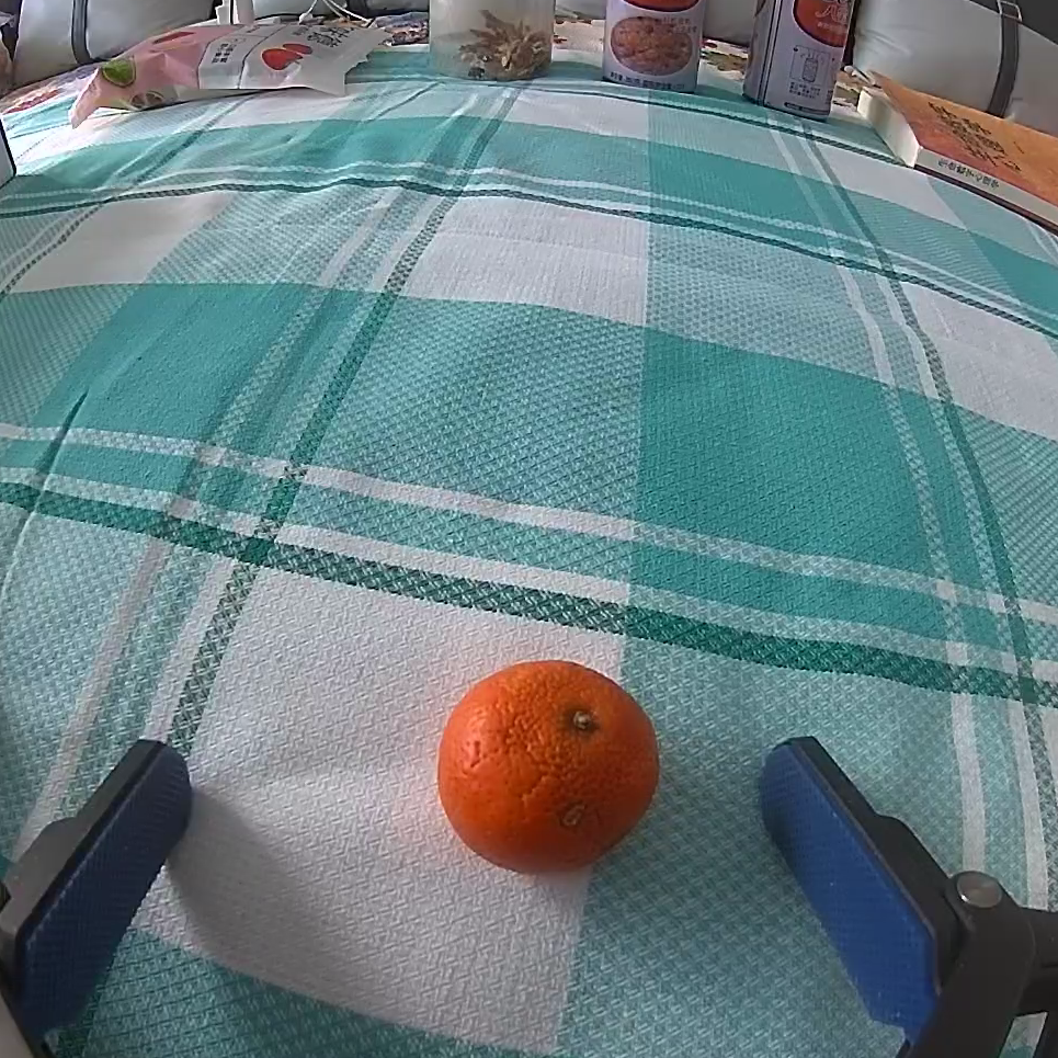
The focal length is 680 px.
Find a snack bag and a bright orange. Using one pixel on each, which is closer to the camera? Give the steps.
Snack bag: pixel (222, 64), depth ≈ 32.9 cm
Bright orange: pixel (547, 765), depth ≈ 8.6 cm
Comparison: 8.6 < 32.9
Closer: bright orange
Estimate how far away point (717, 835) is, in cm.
10.0
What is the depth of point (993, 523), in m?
0.138
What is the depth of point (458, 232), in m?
0.214
